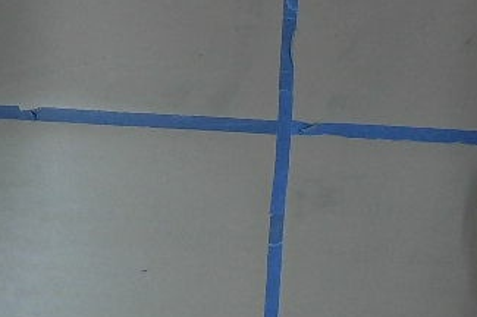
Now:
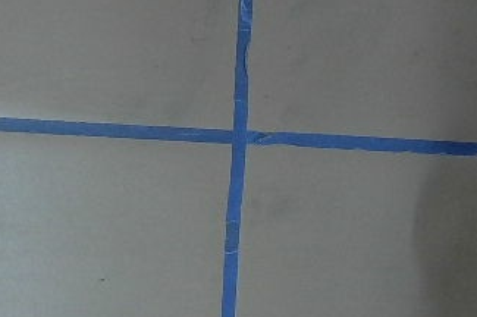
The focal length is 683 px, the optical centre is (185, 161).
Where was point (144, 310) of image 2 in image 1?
[187, 302]
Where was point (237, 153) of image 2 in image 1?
[281, 144]
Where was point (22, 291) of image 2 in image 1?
[65, 281]
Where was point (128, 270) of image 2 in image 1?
[171, 262]
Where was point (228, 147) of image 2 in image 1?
[272, 138]
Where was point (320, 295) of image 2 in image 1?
[366, 289]
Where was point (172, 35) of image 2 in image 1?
[216, 24]
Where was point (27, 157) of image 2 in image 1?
[70, 147]
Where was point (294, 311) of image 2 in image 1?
[339, 305]
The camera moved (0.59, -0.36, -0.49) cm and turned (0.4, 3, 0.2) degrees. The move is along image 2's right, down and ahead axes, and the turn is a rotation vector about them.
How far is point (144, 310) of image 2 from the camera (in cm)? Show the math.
Same point in image 1: (187, 302)
Lens distortion: small
Corrected for the turn = (187, 302) rotated by (-0.4, -3, -0.2) degrees = (152, 307)
Disparity in x = 152 − 144 = 8 px, too small to triangulate
Estimated depth ≈ 50.0 cm
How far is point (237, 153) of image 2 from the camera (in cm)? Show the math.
Same point in image 1: (281, 144)
Lens distortion: small
Corrected for the turn = (281, 144) rotated by (-0.4, -3, -0.2) degrees = (245, 149)
Disparity in x = 245 − 237 = 8 px, too small to triangulate
Estimated depth ≈ 49.4 cm
